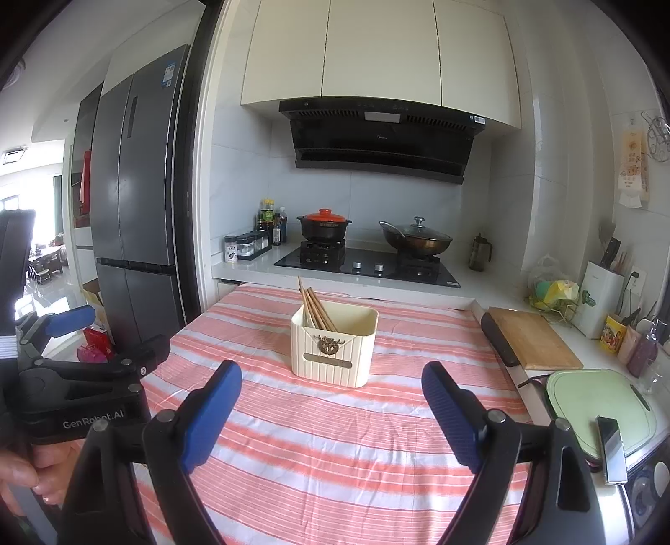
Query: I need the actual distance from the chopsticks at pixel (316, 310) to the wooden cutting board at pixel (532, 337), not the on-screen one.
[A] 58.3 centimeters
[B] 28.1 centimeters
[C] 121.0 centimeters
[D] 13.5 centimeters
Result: A
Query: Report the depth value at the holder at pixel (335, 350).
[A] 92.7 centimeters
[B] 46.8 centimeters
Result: B
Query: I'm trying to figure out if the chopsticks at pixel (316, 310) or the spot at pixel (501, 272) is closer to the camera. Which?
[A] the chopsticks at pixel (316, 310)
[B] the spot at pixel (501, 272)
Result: A
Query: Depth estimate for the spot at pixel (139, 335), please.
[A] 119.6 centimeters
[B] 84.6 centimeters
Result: A
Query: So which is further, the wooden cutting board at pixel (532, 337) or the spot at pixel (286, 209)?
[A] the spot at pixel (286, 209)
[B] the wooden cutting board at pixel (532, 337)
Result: A
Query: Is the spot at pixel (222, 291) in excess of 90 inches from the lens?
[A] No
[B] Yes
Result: A
